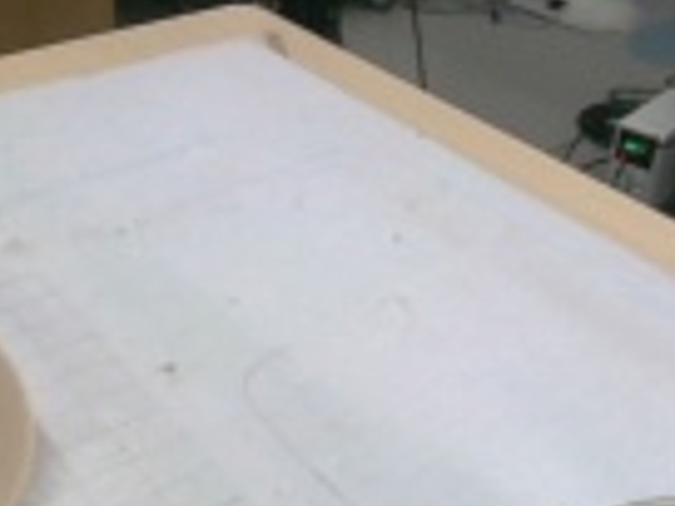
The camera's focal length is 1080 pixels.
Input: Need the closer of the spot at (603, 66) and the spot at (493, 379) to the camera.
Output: Weighing the spot at (603, 66) against the spot at (493, 379) for camera distance, the nearer is the spot at (493, 379).
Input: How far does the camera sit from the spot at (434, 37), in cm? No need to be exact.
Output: In camera coordinates, the spot at (434, 37) has a depth of 255 cm.
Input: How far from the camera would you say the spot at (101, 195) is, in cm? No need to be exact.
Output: From the lens, the spot at (101, 195) is about 59 cm away.
